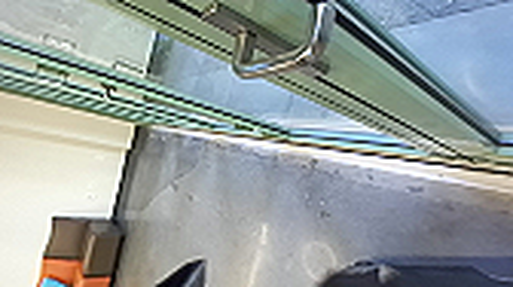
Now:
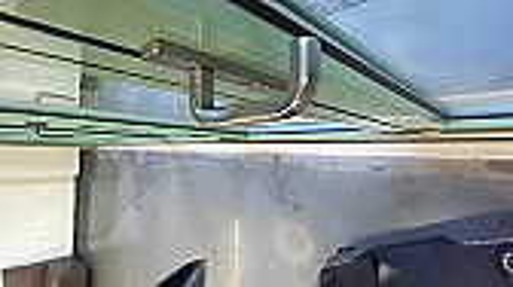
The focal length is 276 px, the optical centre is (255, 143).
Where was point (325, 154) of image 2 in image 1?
[363, 166]
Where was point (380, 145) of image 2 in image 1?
[423, 165]
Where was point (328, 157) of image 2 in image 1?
[366, 169]
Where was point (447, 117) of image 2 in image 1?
[498, 144]
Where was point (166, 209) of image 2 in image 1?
[200, 193]
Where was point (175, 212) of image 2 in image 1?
[208, 197]
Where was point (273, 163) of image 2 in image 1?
[309, 167]
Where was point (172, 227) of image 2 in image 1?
[202, 211]
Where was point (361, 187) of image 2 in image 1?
[395, 206]
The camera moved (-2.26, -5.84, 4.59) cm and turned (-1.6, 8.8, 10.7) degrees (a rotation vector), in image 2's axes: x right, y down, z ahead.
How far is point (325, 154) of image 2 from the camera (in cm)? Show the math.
In image 1: (363, 166)
Lens distortion: small
With the camera's turn undone = (363, 166) rotated by (1.6, -8.8, -10.7) degrees = (318, 142)
Parallax in y = 142 - 154 = -12 px
Pixels from centre = 142 - 143 = -1 px
Depth = (focal length * move down - pixels from centre * move ahead) / parallax = (276 * (-5.84) - (-1) * 4.59) / (-12) = (-1611.84 - (-4.59)) / (-12) = -1607.25 / (-12) = 133.9 cm
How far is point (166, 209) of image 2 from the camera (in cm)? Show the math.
In image 1: (200, 193)
Lens distortion: small
With the camera's turn undone = (200, 193) rotated by (1.6, -8.8, -10.7) degrees = (165, 201)
Parallax in y = 201 - 209 = -8 px, too small to triangulate
Estimated depth: about 232.9 cm
